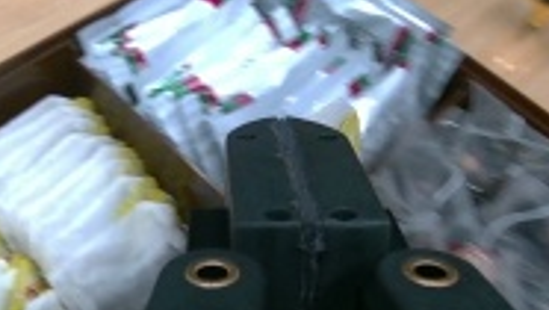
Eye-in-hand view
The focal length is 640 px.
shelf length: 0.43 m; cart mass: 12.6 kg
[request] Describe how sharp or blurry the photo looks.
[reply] The photo is low-resolution and rather blurry, especially around the packets.
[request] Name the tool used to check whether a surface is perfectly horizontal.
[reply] A spirit level
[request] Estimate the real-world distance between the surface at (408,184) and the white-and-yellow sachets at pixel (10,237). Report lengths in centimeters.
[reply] 15.3
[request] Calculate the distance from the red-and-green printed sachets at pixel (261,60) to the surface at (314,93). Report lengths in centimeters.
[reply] 2.8
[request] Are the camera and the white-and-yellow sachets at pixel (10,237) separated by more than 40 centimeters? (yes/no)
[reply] no
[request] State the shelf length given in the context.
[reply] The shelf length is given as 0.43 m.
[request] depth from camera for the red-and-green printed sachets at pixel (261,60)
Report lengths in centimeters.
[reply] 27.5
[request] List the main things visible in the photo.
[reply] There is a black gripper, a divided brown box, silvery packets with red and green marks, white and yellow packets, and clear plastic-looking packaging.
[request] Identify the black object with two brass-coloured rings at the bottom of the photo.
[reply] It looks like part of the robot's or hand-held gripper.
